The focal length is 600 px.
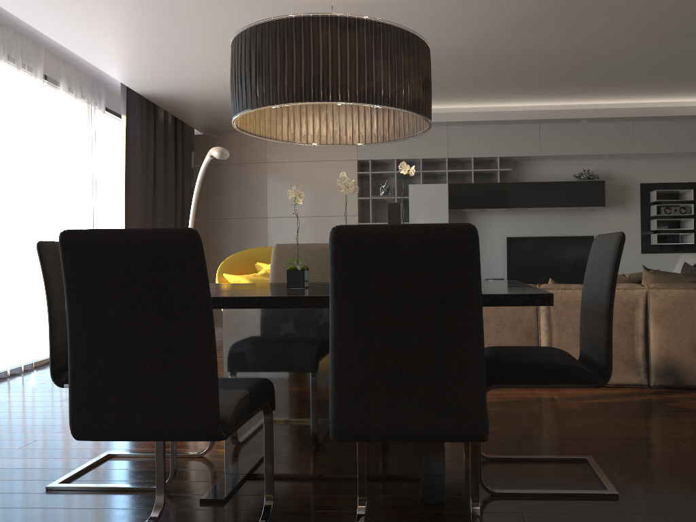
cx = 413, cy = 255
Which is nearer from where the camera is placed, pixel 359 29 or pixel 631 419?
pixel 359 29

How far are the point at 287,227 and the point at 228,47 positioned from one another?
10.6ft

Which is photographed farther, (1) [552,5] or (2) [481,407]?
(1) [552,5]

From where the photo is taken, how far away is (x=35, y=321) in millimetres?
4933

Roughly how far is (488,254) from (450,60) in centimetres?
294

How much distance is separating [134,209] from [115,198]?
750 millimetres

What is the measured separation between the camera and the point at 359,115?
7.46 ft

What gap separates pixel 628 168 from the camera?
25.2 ft

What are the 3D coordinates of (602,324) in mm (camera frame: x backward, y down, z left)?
(-2191, 255, -692)

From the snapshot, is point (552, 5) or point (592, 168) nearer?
point (552, 5)

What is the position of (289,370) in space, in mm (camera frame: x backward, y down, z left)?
(-2404, 462, 499)

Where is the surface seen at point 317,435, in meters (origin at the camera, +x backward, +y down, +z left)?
(-2.40, 0.72, 0.39)

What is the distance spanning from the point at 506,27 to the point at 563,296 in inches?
76.4

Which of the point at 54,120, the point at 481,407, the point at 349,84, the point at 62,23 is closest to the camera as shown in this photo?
the point at 481,407

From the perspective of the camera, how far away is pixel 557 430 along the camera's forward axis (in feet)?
9.83

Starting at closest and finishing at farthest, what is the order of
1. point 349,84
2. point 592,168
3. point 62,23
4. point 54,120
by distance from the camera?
point 349,84 → point 62,23 → point 54,120 → point 592,168

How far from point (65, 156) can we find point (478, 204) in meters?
4.43

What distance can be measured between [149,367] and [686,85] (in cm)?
647

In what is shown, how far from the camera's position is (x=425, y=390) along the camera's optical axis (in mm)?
1515

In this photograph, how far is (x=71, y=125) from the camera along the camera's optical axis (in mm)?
5529

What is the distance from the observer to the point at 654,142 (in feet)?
23.9

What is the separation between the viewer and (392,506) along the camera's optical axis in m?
2.12

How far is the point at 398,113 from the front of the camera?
2248mm
